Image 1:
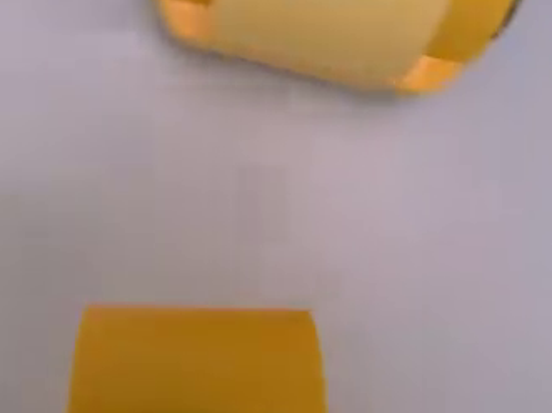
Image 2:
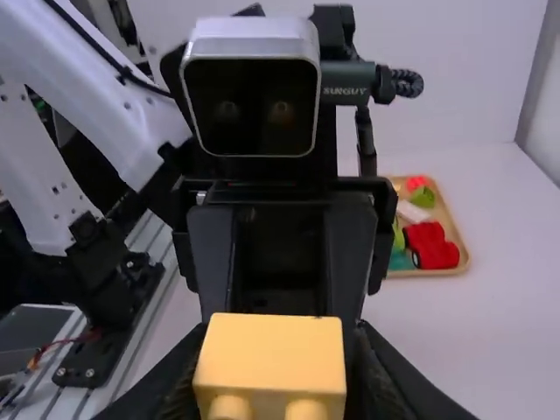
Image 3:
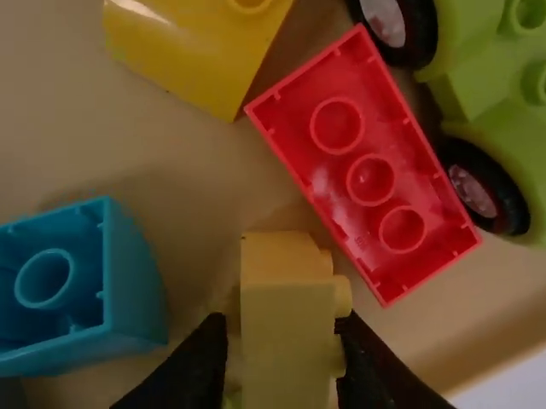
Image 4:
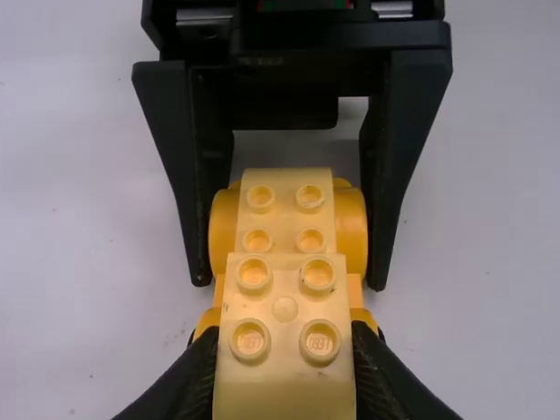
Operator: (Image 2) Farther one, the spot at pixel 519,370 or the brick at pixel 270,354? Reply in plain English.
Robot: Depth comparison of the spot at pixel 519,370 and the brick at pixel 270,354: the farther is the spot at pixel 519,370.
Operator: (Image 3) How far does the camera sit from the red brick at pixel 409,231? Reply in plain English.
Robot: The range from the camera to the red brick at pixel 409,231 is 9 cm.
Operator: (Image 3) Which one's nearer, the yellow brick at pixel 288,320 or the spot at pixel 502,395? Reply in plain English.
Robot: Between the yellow brick at pixel 288,320 and the spot at pixel 502,395, the one more in the foreground is the yellow brick at pixel 288,320.
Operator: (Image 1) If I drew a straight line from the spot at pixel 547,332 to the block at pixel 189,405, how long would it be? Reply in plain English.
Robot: The 3D distance between the spot at pixel 547,332 and the block at pixel 189,405 comes to 9 cm.
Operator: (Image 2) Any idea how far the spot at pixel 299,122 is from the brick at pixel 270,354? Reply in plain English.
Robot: As the crow flies, the spot at pixel 299,122 to the brick at pixel 270,354 is 8 cm.
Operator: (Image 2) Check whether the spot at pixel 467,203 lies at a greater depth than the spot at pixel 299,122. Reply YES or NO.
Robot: YES
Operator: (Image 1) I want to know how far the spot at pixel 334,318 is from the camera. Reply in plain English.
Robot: The spot at pixel 334,318 is at a depth of 14 cm.
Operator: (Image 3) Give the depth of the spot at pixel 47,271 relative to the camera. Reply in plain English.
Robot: Relative to the camera, the spot at pixel 47,271 sits at a depth of 8 cm.
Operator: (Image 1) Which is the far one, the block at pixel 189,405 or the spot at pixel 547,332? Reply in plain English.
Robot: Seen from the camera, of the block at pixel 189,405 and the spot at pixel 547,332 the further one is the spot at pixel 547,332.
